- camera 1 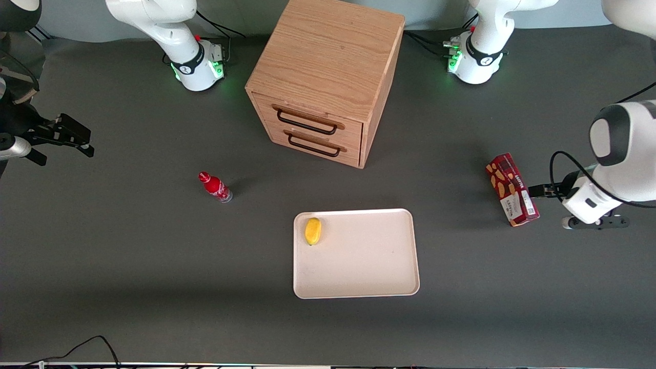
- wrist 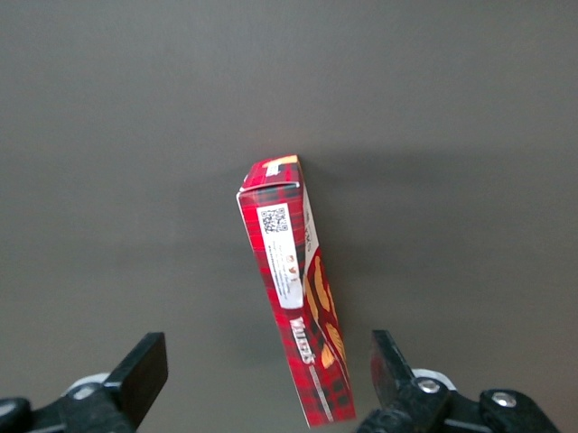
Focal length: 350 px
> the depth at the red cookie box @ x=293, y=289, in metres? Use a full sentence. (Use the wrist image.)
From the lens, the red cookie box @ x=293, y=289 is about 0.242 m away.
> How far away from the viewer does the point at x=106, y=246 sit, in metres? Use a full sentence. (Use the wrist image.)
The camera depth at the point at x=106, y=246 is 0.354 m.
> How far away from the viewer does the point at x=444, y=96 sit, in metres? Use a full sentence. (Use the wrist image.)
Seen from the camera, the point at x=444, y=96 lies at a depth of 0.295 m.
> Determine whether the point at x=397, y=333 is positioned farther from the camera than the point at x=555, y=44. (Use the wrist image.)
yes
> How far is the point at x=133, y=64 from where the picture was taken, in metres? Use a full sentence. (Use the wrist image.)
From the lens, the point at x=133, y=64 is about 0.292 m away.
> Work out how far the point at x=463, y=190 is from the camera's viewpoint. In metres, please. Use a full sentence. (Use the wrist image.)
The photo places the point at x=463, y=190 at a depth of 0.323 m.
